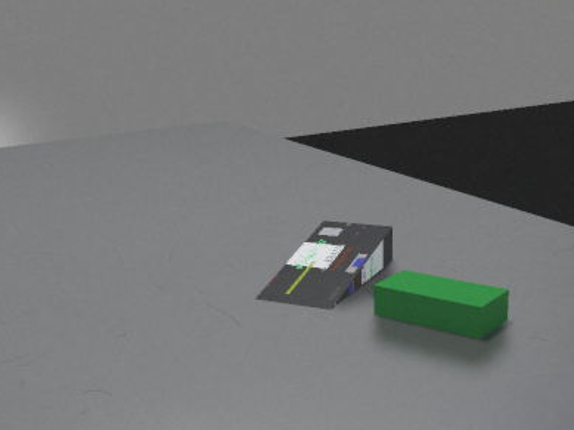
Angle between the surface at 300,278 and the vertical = 77 degrees
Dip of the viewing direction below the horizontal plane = 14 degrees
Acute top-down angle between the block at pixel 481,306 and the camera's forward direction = 51 degrees
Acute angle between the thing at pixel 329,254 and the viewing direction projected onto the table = 28 degrees
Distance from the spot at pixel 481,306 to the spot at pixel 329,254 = 14 centimeters
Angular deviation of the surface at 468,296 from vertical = 89 degrees
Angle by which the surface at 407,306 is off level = 90 degrees
